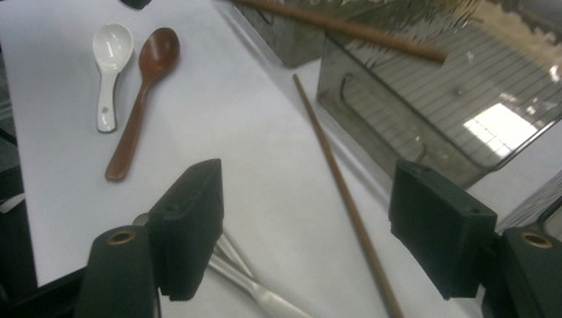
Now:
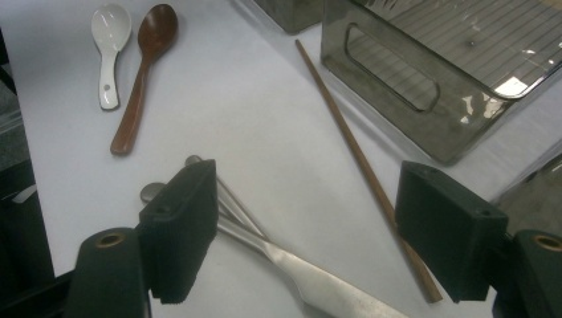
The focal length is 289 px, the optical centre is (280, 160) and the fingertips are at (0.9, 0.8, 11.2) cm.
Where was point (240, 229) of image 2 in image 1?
[230, 268]
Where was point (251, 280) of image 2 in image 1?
out of view
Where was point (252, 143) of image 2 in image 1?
[246, 178]
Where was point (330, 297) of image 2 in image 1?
out of view
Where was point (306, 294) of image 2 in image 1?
out of view
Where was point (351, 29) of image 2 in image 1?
[347, 78]
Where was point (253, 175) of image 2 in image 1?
[246, 212]
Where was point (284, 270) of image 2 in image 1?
[268, 312]
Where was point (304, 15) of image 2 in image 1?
[303, 50]
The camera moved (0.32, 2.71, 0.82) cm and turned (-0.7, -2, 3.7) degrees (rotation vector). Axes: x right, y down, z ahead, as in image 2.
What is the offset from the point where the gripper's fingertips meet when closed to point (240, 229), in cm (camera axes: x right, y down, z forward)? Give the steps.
Match in image 1: (230, 268)
Lens distortion: small
With the camera's turn undone = (230, 268) rotated by (0.7, 2, -3.7) degrees = (247, 266)
Shift in y = 266 - 229 = 37 px
Pixels from centre = 266 - 160 = 106 px
Depth = (focal length × move down - pixels from centre × move ahead) / shift = (289 × 2.71 - 106 × 0.82) / 37 = (783.19 - 86.92) / 37 = 696.27 / 37 = 18.8 cm
Right of the camera = (x - centre x) × depth / focal length = (240 - 280) × 18.8 / 289 = -2.6 cm
Down from the camera = (y - centre y) × depth / focal length = (229 - 160) × 18.8 / 289 = 4.5 cm
From the fingertips = (right, down, depth) - fingertips = (-2.6, 4.5, 18.8) - (0.9, 0.8, 11.2) = (-3.5, 3.7, 7.6) cm
Would closing now pinch that exact spot? no
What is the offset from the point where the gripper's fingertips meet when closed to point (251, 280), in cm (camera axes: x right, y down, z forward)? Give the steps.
Match in image 1: out of view, so can't triangulate
Depth ≈ 18.2 cm
Right of the camera = (x - centre x) × depth / focal length = (251 - 280) × 18.2 / 289 = -1.8 cm
Down from the camera = (y - centre y) × depth / focal length = (280 - 160) × 18.2 / 289 = 7.6 cm
From the fingertips = (right, down, depth) - fingertips = (-1.8, 7.6, 18.2) - (0.9, 0.8, 11.2) = (-2.7, 6.8, 7.0) cm
Would closing now pinch that exact spot? no
